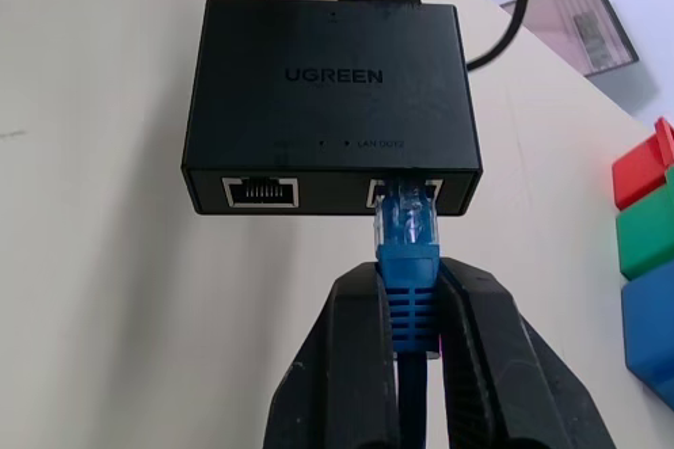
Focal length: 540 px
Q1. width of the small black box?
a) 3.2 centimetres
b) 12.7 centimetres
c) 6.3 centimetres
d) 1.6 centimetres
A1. c) 6.3 centimetres

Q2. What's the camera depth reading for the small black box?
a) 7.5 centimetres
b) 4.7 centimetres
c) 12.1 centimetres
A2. c) 12.1 centimetres

